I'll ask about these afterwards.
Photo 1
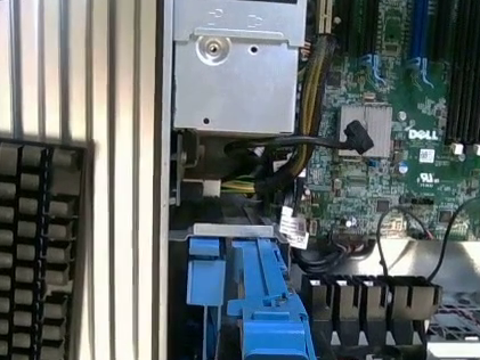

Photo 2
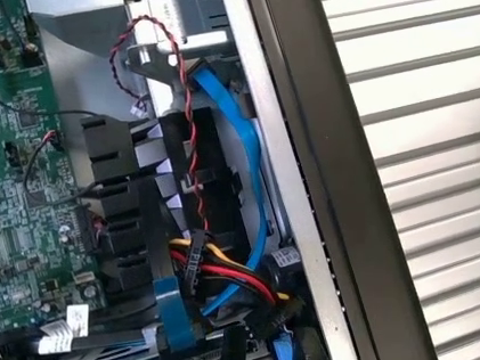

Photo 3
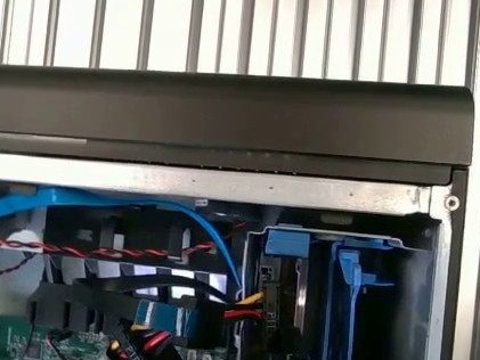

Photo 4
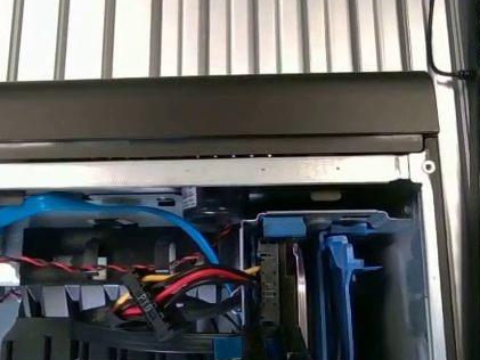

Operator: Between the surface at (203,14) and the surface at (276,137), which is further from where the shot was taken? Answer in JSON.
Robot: {"value": "surface at (203,14)"}
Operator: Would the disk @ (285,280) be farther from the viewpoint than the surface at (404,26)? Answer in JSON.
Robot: {"value": false}
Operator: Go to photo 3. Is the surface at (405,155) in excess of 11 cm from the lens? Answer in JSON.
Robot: {"value": true}
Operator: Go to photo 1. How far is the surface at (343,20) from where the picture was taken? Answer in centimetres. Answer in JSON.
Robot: {"value_cm": 37.7}
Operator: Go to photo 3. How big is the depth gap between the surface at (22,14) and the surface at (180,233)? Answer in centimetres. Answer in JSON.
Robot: {"value_cm": 15.4}
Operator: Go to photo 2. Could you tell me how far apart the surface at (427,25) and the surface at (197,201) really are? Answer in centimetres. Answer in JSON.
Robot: {"value_cm": 31.2}
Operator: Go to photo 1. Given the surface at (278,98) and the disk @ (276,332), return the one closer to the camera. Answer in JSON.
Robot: {"value": "disk @ (276,332)"}
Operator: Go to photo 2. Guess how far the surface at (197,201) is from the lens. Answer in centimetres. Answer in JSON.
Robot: {"value_cm": 24.6}
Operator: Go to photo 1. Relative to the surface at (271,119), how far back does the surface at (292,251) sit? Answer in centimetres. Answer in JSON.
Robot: {"value_cm": 16.0}
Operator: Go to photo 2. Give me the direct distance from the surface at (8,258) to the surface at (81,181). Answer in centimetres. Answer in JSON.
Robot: {"value_cm": 7.3}
